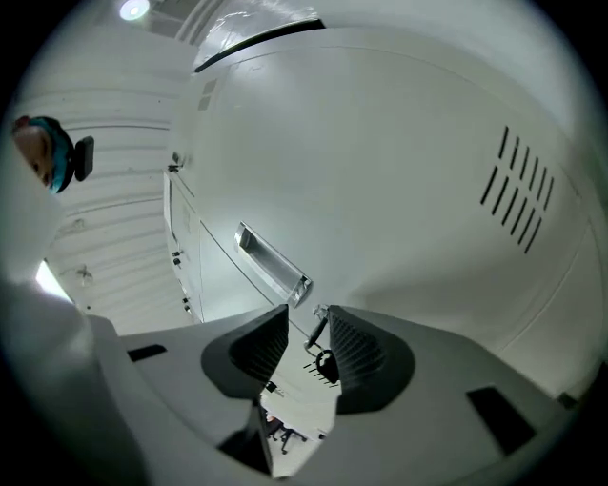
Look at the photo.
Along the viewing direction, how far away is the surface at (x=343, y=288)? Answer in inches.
Roughly 4.9 in.

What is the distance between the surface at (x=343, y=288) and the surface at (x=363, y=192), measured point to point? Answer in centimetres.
Roughly 8.4 cm.

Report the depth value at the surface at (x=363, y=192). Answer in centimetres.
Roughly 9.7 cm.

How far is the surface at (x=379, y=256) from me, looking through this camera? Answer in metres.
Roughly 0.103 m.

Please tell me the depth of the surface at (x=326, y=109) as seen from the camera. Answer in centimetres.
Roughly 9.1 cm.

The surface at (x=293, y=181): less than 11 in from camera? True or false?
True.

